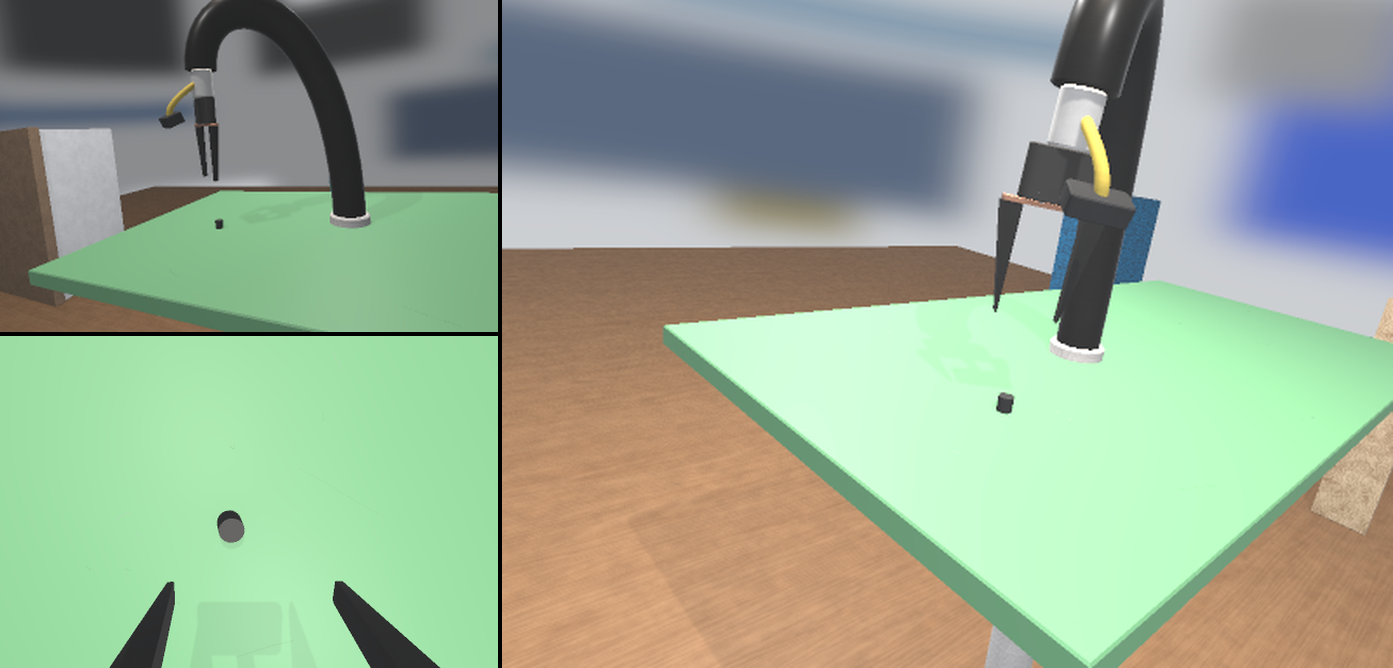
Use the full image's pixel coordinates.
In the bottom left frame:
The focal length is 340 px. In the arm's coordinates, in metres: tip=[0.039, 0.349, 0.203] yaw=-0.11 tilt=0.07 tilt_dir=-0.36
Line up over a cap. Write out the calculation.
Cap: at (230, 526)
Spot straight below the gripper: (227, 507)
Error right in the image ≈ 0.001 m
Error up in the image ≈ -0.009 m
Image right, in the arm's axes = (cos(yaw), sin(yaw)) = (cos(-0.11), sin(-0.11)) = (0.994, -0.110)
Image up, in the arm's axes = (-sin(yaw), cos(yaw)) = (0.110, 0.994)
Move = error right × image right + error up × image up = 0.001 × (0.994, -0.110) + (-0.009) × (0.110, 0.994) = (0.000, -0.009) m
Target = tip + move = (0.039, 0.349) + (0.000, -0.009) = (0.039, 0.340) m
Distance to move = √(0.000² + (-0.009)²) = 0.009 m
Lined up before moving (within 0.02 m)? 0.009 < 0.02, so yes
